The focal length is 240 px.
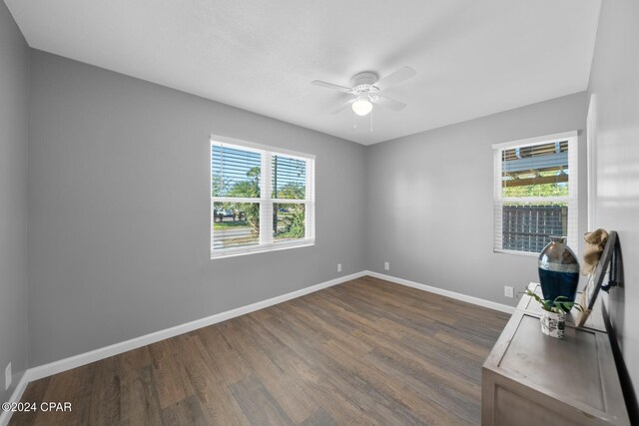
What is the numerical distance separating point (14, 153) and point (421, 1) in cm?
280

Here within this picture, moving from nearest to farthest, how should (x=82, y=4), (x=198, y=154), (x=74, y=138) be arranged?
(x=82, y=4)
(x=74, y=138)
(x=198, y=154)

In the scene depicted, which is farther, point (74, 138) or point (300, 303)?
point (300, 303)

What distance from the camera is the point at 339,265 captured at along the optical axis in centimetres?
420

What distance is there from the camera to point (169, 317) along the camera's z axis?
248 cm

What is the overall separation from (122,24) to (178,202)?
1477 mm

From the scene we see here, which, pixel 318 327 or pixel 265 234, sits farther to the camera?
pixel 265 234

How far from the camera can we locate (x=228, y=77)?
7.48 feet

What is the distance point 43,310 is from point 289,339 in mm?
1994

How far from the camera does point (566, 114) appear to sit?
2607mm

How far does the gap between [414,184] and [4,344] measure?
14.6ft

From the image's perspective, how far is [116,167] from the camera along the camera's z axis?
220cm

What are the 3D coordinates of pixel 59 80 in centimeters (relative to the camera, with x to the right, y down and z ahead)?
(-209, -107, 196)

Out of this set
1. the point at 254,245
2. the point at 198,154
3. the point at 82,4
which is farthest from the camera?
the point at 254,245

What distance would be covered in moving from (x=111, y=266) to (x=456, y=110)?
4.04m

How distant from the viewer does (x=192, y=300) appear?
262cm

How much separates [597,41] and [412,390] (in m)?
2.71

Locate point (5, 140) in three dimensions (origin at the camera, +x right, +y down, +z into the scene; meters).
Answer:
(-1.96, -0.45, 1.52)

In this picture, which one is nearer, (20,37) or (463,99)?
(20,37)

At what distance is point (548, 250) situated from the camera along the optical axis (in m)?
1.49

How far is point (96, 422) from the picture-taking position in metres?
1.52

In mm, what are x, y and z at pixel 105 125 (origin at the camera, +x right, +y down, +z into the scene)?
(-1887, -774, 2146)

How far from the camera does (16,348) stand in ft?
5.47
